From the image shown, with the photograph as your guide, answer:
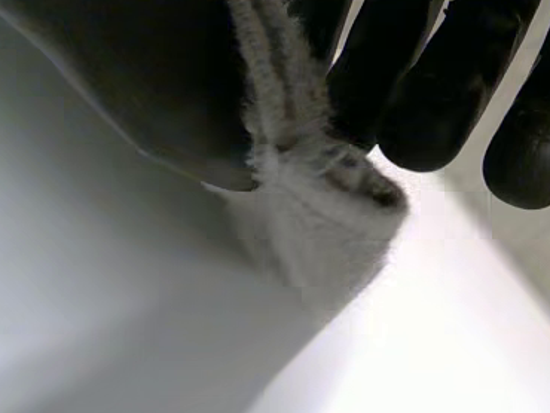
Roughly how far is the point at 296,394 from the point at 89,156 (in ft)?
0.654

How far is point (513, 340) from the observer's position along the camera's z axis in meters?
0.549

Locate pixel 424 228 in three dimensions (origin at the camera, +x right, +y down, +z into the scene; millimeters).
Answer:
(153, 22, 585)

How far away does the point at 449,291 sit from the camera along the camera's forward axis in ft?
1.754

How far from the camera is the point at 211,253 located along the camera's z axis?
398 millimetres

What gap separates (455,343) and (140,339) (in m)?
0.276

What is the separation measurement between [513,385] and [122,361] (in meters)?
0.350

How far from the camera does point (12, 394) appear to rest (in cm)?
27.9

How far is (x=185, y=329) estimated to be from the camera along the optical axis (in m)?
0.351

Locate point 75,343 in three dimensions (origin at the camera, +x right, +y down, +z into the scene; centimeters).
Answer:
(-10.0, 7.0, 31.0)

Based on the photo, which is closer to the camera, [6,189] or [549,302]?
[6,189]

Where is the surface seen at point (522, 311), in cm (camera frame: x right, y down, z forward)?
(26.7, 11.3, 60.4)

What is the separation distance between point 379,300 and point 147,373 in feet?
0.680

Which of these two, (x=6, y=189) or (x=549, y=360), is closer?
(x=6, y=189)

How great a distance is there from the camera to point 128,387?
31.0 centimetres

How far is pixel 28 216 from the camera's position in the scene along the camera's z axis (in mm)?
340

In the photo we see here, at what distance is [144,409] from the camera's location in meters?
0.306

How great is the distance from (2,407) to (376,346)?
0.806ft

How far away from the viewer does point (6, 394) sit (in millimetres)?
278

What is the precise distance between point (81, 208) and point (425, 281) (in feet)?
1.009
